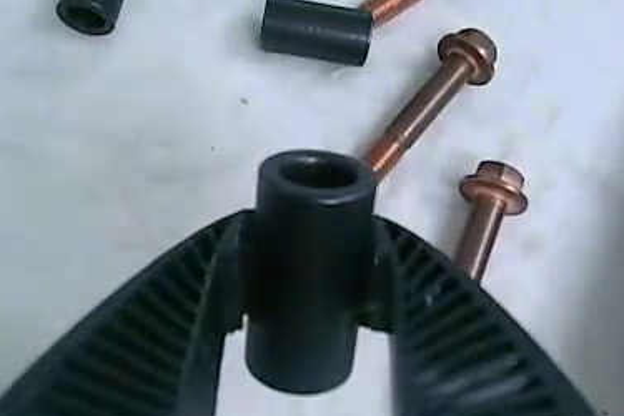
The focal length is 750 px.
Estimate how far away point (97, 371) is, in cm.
9.0
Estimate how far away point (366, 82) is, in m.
0.242
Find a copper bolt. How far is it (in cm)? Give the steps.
Position in the image: (468, 52)
Opposite edges: (368, 148), (489, 38)
Span in pixels = √((489 − 368)² + (148 − 38)²) = 164 px
Actual span ≈ 5.3 cm
Distance from the camera = focal length × actual span / span in pixels = 750 × 5.3 / 164 = 24.2 cm
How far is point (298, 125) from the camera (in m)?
0.231
